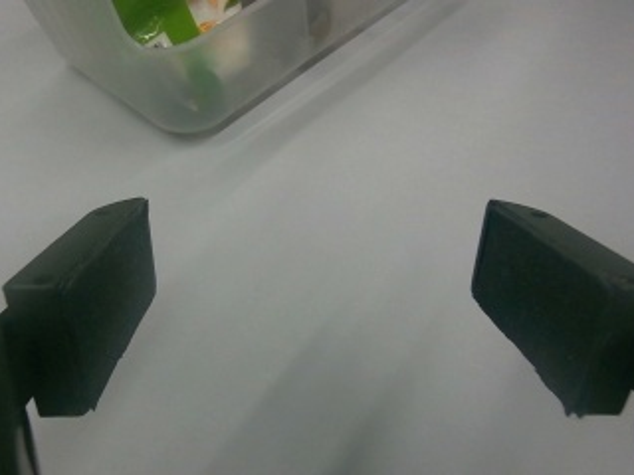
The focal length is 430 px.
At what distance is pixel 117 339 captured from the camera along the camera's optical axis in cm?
8.6

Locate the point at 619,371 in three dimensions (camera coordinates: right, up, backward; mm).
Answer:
(49, -22, -73)

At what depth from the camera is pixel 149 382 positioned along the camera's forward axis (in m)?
0.136

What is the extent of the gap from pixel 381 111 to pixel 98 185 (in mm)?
139

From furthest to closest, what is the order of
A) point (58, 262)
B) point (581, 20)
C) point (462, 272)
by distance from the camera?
point (581, 20) → point (462, 272) → point (58, 262)

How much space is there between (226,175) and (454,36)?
0.161 m

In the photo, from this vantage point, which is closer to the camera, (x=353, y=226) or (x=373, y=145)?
(x=353, y=226)

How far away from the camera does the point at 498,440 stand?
0.416 ft

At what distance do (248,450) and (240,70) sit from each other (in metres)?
0.153

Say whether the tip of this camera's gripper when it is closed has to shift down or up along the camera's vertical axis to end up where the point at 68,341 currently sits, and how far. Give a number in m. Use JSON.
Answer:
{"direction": "down", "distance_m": 0.022}

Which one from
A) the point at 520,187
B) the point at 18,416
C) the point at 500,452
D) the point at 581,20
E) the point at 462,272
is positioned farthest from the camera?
the point at 581,20

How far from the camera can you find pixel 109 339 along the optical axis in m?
0.083

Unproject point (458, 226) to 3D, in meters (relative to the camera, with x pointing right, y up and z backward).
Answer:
(0.055, 0.004, -0.172)

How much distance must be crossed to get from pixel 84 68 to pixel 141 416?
18.2 centimetres

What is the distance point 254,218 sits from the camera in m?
0.176

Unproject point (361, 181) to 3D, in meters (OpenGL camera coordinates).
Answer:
(0.019, 0.024, -0.187)

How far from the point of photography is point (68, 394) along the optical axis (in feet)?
0.241

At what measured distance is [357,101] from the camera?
0.720ft

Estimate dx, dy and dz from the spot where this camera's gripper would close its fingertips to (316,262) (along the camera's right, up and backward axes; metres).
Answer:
(0.002, -0.014, -0.055)

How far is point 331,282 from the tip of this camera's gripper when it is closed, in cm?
5.5

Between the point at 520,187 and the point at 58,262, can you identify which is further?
the point at 520,187

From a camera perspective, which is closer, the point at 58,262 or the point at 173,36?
the point at 58,262

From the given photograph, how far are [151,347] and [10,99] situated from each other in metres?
0.184

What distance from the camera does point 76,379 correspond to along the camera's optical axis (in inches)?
2.87

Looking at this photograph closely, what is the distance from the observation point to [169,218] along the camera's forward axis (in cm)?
17.6

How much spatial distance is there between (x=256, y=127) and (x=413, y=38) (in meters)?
0.114

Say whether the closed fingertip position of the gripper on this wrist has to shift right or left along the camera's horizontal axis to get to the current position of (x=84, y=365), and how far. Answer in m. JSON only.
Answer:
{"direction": "left", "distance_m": 0.039}
